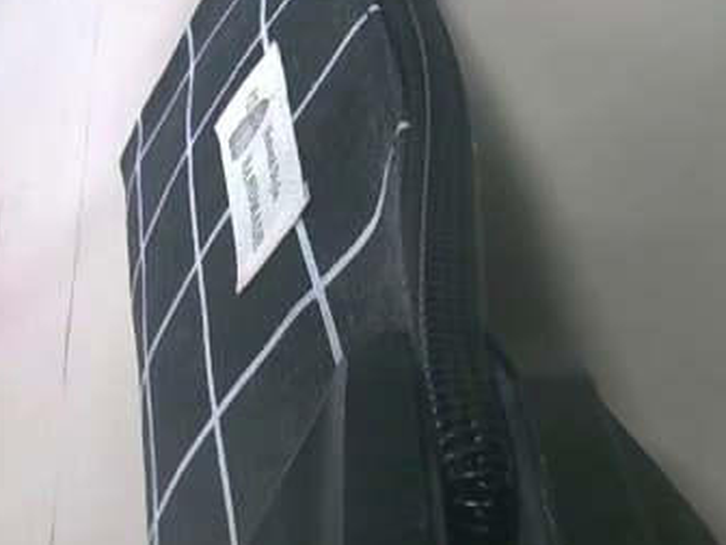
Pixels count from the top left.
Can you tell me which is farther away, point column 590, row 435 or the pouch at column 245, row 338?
Between point column 590, row 435 and the pouch at column 245, row 338, the greater distance from the camera belongs to the pouch at column 245, row 338.
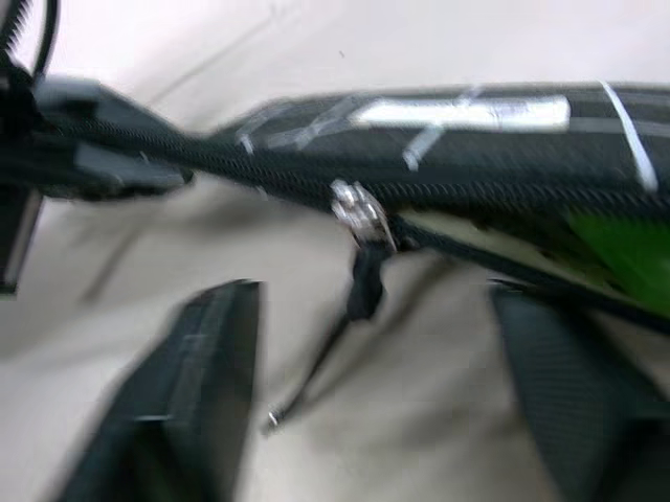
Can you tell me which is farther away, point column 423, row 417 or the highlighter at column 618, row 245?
Between point column 423, row 417 and the highlighter at column 618, row 245, the greater distance from the camera belongs to point column 423, row 417.
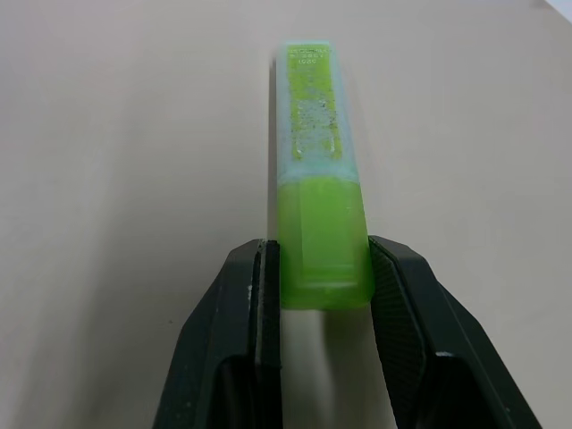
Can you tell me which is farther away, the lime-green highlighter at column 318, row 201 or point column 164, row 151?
Between the lime-green highlighter at column 318, row 201 and point column 164, row 151, the greater distance from the camera belongs to point column 164, row 151.
